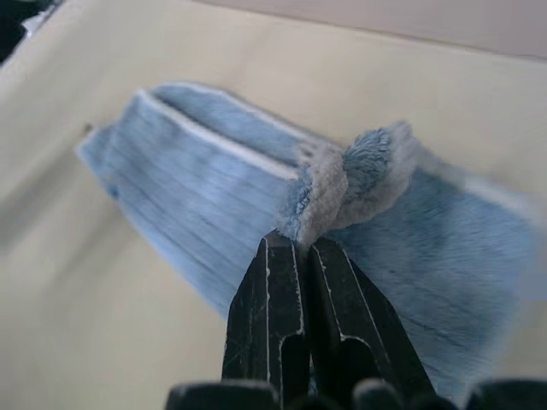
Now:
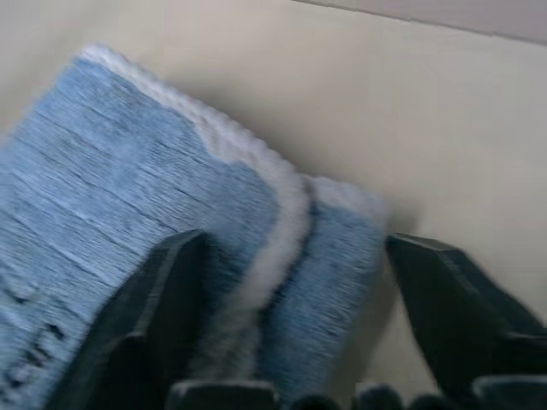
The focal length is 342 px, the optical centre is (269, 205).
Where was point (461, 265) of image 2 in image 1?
on the gripper
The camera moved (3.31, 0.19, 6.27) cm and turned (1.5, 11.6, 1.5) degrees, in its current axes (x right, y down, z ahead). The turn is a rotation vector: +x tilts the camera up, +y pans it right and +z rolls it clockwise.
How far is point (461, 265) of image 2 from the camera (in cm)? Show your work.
Same point in image 1: it moves with the camera, so can't triangulate
Depth by eye ≈ 7.2 cm
